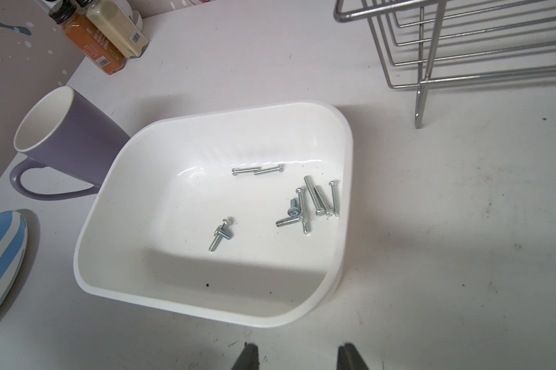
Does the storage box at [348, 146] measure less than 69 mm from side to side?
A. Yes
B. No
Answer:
B
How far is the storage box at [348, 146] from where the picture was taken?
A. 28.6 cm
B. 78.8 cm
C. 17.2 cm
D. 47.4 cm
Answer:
C
